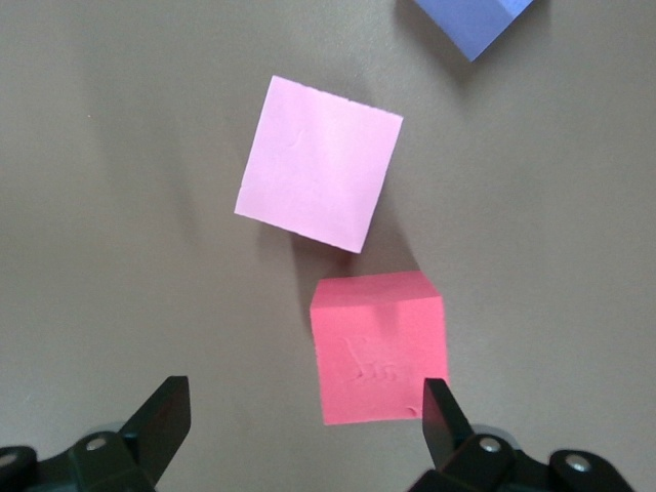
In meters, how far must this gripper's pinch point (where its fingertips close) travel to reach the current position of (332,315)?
0.042

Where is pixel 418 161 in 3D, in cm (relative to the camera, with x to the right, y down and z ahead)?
(5.1, -5.2, 23.0)

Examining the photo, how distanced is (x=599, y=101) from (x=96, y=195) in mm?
300

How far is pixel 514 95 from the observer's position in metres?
0.222

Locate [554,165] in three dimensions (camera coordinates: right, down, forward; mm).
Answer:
(128, -49, 227)

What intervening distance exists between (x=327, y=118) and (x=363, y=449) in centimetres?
20.9

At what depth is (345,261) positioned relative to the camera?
0.790 feet

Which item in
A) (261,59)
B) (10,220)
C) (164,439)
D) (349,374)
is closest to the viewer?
(164,439)

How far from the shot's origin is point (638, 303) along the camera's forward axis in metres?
0.237

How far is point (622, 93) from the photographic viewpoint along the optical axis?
220mm

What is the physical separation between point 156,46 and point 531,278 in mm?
259

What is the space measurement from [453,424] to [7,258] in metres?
0.282

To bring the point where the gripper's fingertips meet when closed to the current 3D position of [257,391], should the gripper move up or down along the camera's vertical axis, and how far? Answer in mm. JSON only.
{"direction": "down", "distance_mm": 29}

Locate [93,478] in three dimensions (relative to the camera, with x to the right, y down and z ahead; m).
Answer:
(-0.053, 0.051, 0.088)

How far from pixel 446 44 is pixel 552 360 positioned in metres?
0.198

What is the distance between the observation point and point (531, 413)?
0.250 m

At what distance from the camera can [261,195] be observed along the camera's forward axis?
0.177m

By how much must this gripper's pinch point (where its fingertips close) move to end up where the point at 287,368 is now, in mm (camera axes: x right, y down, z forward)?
(-18, 13, 89)

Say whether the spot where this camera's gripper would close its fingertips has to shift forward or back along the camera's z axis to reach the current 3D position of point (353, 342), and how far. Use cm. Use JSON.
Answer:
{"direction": "forward", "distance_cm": 2.7}

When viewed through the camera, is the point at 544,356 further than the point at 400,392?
Yes

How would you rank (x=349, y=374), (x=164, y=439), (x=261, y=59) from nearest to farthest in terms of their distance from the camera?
(x=164, y=439)
(x=349, y=374)
(x=261, y=59)

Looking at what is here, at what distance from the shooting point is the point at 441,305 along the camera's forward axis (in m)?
0.187

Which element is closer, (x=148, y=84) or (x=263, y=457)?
(x=148, y=84)

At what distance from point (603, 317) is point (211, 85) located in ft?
0.891

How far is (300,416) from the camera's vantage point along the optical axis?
0.258 m

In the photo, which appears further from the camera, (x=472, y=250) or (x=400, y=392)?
(x=472, y=250)

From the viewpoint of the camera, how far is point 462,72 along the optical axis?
22.1 cm
